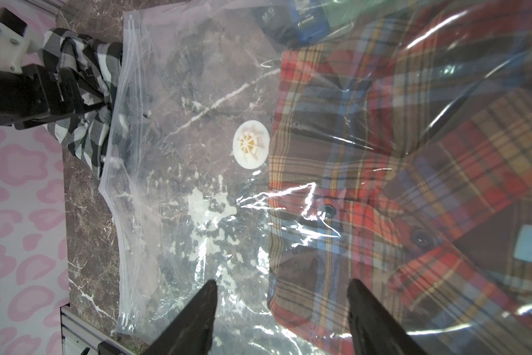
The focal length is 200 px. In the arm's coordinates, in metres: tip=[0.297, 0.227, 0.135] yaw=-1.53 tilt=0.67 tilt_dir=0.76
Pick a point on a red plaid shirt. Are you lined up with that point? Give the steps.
Red plaid shirt: pixel (399, 153)
Going straight down, the gripper lands at: (328, 243)
Offset right in the image ~ 0.054 m
Offset up in the image ~ 0.069 m
Image right, in the arm's axes = (cos(yaw), sin(yaw)) = (cos(-1.53), sin(-1.53)) = (0.041, -0.999)
Image up, in the arm's axes = (-sin(yaw), cos(yaw)) = (0.999, 0.041)
Move = offset right * image right + offset up * image up = 0.054 * (0.041, -0.999) + 0.069 * (0.999, 0.041) = (0.071, -0.051) m
Goal = tip + move = (0.297, 0.227) + (0.071, -0.051) = (0.368, 0.176) m
Distance to move = sqrt(0.071**2 + (-0.051)**2) = 0.087 m
Lined up (within 0.02 m)? 0.087 >= 0.02, so no
